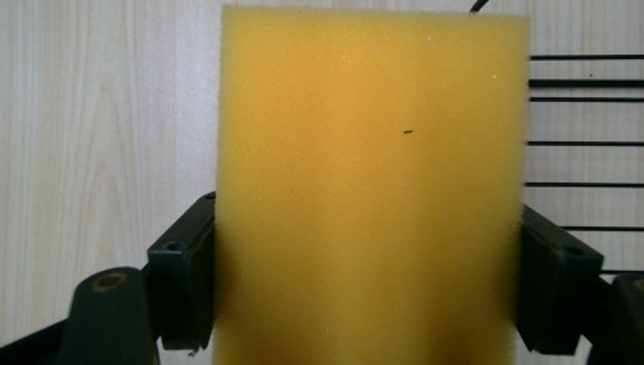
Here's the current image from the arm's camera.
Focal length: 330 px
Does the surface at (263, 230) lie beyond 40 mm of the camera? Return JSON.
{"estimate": true}
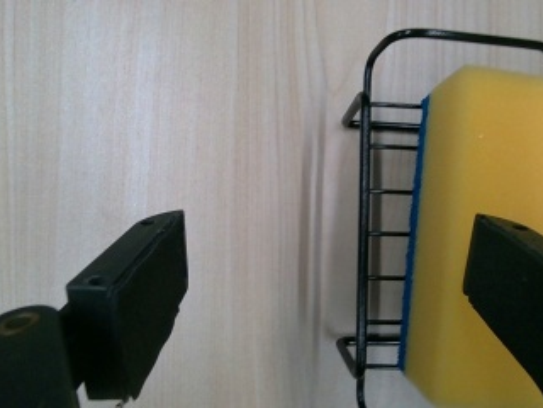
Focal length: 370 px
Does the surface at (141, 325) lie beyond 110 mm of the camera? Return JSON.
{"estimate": false}
